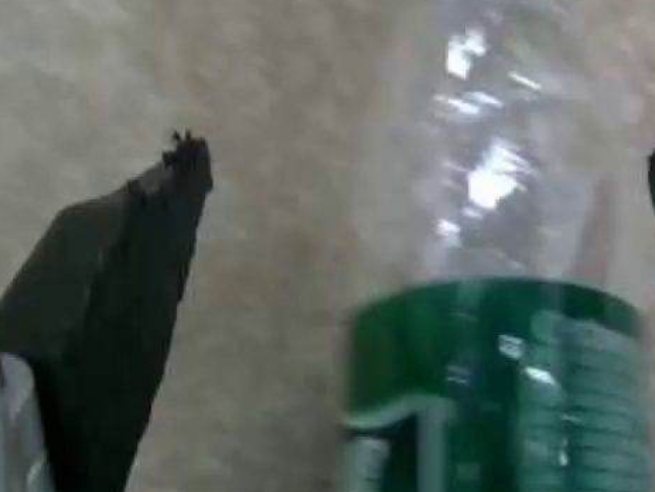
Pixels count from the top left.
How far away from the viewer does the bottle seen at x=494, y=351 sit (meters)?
0.109
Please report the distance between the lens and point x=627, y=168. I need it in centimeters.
17.4
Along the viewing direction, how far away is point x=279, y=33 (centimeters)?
16.7
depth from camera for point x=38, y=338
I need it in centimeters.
8.3
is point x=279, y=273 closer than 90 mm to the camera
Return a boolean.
false
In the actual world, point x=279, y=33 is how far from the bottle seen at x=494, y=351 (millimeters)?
86
